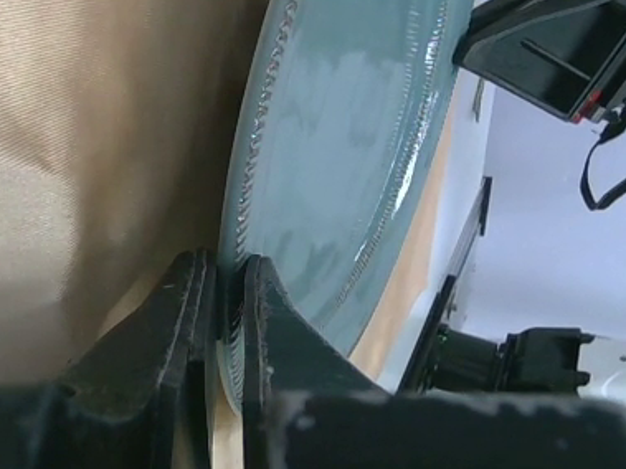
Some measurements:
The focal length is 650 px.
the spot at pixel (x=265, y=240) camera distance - 18.4 cm
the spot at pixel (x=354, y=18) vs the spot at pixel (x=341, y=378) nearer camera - the spot at pixel (x=341, y=378)
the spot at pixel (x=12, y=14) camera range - 9.5 cm
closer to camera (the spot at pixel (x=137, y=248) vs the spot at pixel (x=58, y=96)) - the spot at pixel (x=58, y=96)
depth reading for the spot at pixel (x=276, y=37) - 12.0 cm
